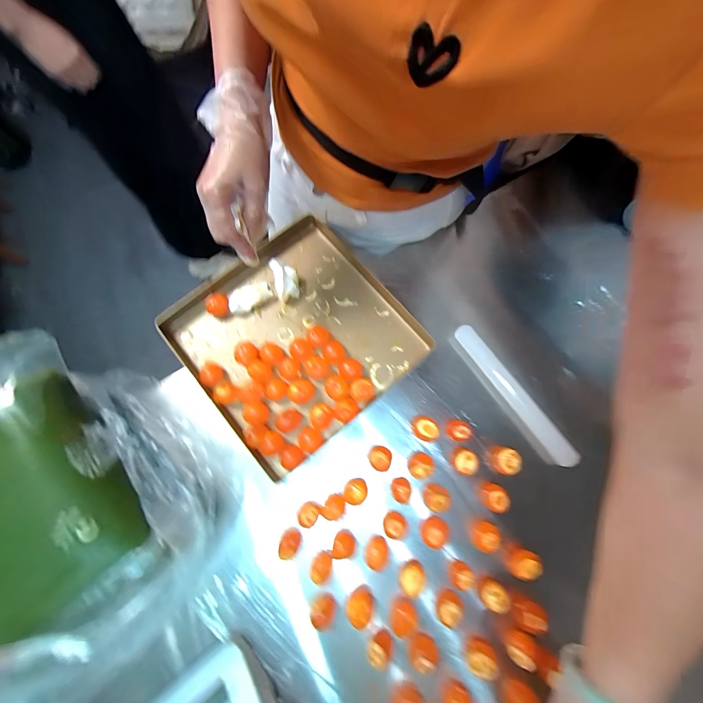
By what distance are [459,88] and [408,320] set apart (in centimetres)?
31.0

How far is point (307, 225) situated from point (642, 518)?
49.7 cm

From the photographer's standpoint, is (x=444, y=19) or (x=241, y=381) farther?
(x=241, y=381)

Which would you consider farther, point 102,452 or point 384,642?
point 384,642

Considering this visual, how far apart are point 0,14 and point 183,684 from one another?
3.549 feet

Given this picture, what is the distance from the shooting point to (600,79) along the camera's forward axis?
0.12 meters

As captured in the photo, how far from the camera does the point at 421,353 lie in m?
0.44

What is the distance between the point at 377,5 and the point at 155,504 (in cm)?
41.8

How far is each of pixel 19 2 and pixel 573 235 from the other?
1.24m

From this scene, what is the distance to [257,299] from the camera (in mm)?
447

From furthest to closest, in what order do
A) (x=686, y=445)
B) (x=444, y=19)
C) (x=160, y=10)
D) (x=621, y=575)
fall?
(x=160, y=10) → (x=621, y=575) → (x=686, y=445) → (x=444, y=19)

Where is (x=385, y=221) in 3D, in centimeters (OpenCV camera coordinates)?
(4.7, -18.0, 42.9)

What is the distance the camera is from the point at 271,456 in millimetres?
399

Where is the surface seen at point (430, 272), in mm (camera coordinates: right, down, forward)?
(257, -257, 1004)

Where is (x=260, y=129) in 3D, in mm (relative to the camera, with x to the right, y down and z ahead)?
(-89, -217, 301)

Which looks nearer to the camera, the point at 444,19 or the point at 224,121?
the point at 444,19

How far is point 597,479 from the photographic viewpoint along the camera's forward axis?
0.68 m

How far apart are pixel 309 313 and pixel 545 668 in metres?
0.51

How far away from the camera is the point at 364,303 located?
0.47 m

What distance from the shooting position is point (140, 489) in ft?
1.02

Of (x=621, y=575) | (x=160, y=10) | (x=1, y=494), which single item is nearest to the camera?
(x=621, y=575)

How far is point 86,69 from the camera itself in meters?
0.67

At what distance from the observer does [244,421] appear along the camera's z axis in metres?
0.41
